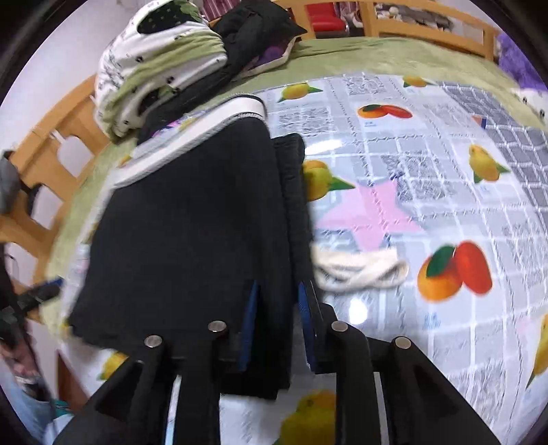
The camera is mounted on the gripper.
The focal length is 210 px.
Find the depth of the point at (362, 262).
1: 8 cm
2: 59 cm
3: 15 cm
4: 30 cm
3
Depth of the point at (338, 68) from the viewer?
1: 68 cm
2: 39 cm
2
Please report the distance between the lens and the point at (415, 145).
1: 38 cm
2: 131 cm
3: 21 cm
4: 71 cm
3
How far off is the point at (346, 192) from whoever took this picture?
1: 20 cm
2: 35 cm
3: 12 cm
1
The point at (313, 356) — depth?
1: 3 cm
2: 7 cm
2
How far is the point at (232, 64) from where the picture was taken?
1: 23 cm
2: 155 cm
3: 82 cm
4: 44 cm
4
